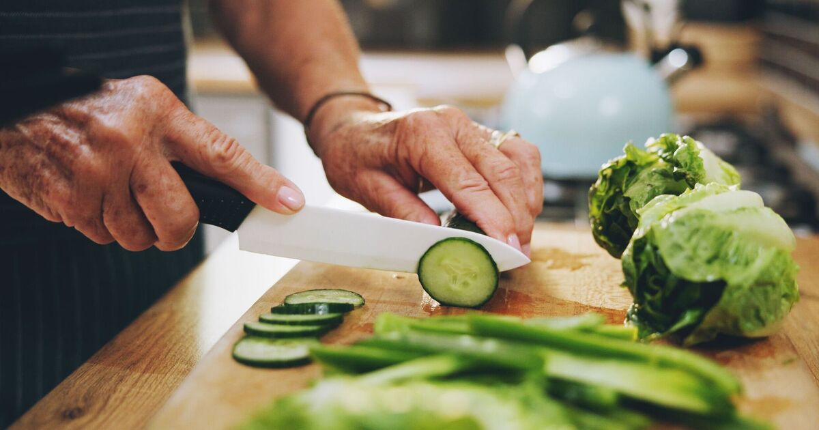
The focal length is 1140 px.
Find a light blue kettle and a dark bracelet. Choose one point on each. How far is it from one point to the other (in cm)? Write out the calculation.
Light blue kettle: at (589, 105), depth ≈ 104.1 cm
Dark bracelet: at (334, 95), depth ≈ 83.9 cm
Offset across the image ≈ 21.9 cm
Depth offset = 104.1 − 83.9 = 20.2 cm
Straight-line distance = √(offset across the image² + depth offset²) = √(21.9² + 20.2²) = 29.8 cm
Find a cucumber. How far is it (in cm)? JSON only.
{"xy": [283, 330], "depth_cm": 63.5}
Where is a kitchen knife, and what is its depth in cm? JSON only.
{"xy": [327, 231], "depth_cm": 71.6}
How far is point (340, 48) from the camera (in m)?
0.890
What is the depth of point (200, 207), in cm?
68.9
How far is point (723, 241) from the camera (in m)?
0.622
